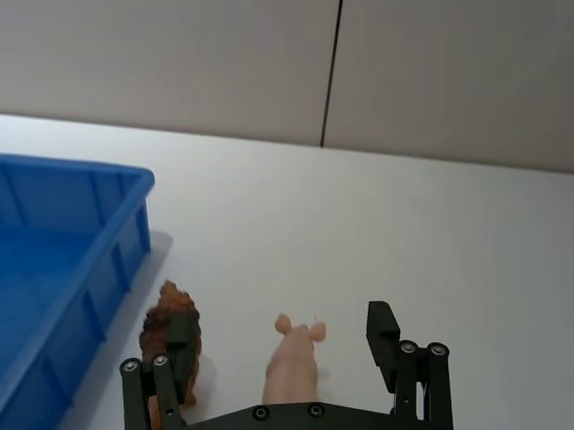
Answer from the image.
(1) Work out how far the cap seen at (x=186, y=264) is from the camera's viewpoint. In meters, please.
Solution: no cap in view
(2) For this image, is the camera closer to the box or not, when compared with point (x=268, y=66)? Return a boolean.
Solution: true
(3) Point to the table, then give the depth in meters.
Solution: (x=481, y=223), 0.431 meters
